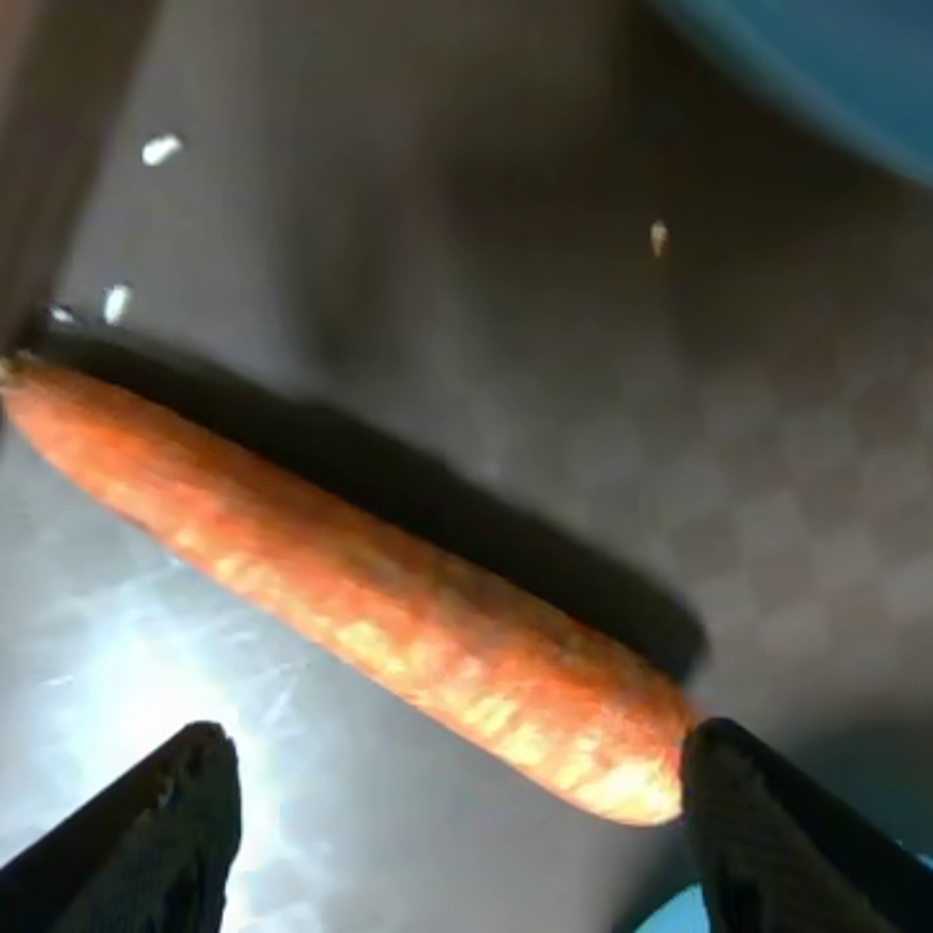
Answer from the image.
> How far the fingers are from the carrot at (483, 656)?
3.8 cm.
